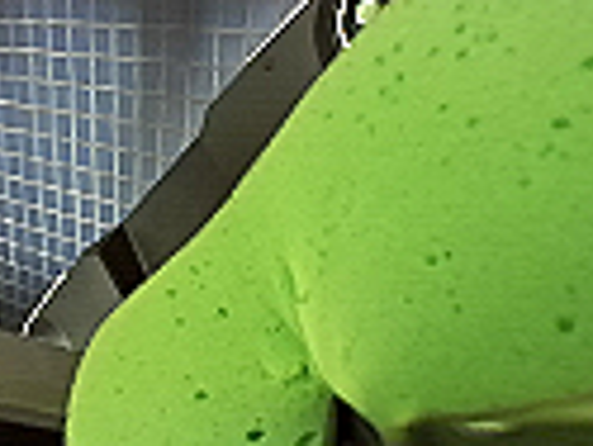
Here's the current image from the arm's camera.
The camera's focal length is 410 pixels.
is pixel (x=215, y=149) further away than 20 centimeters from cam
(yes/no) yes
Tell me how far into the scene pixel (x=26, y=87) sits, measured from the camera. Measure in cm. approximately 81.6 centimeters
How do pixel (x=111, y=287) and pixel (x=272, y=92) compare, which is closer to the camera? pixel (x=272, y=92)
